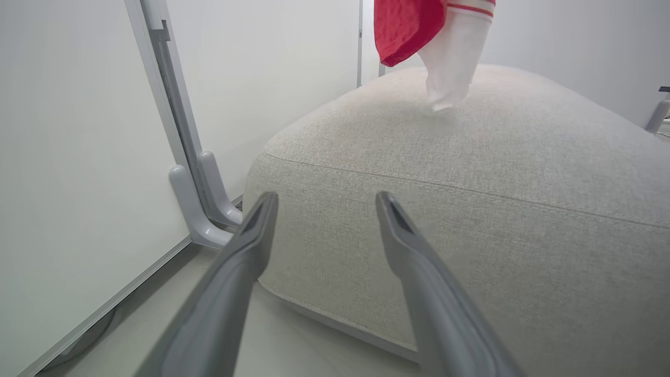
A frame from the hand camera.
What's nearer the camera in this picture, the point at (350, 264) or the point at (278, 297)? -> the point at (350, 264)
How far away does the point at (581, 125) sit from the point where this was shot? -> 11.3 inches
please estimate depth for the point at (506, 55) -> 40.7 inches
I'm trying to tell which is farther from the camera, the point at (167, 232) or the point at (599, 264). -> the point at (167, 232)
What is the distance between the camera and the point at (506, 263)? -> 8.7 inches
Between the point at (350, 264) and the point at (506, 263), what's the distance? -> 6.0 inches
